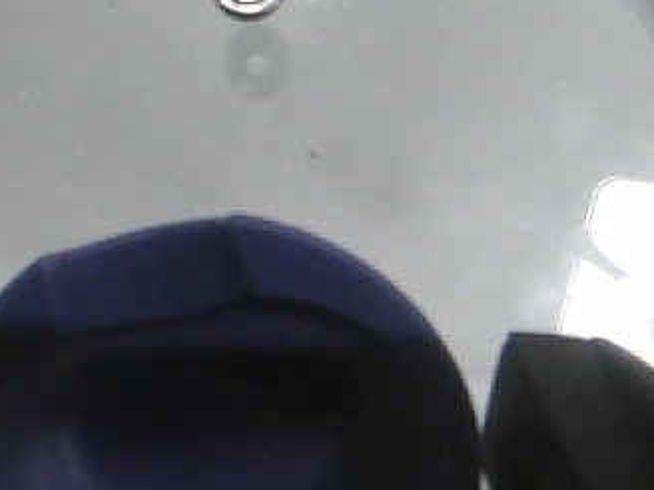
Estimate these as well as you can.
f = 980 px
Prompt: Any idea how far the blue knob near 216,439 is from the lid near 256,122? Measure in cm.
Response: about 6.0 centimetres

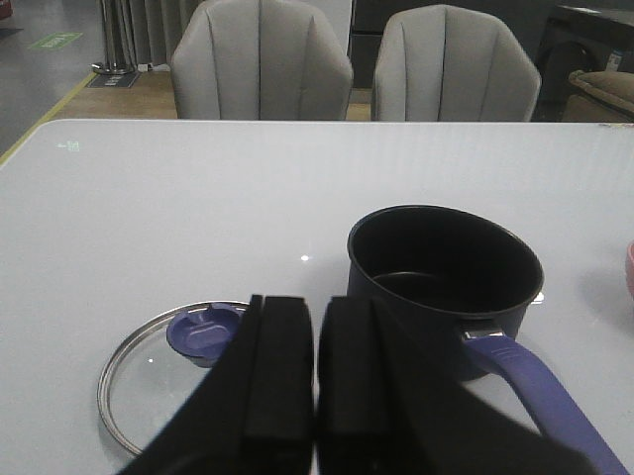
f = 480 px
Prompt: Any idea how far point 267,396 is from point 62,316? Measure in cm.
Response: about 45.4 centimetres

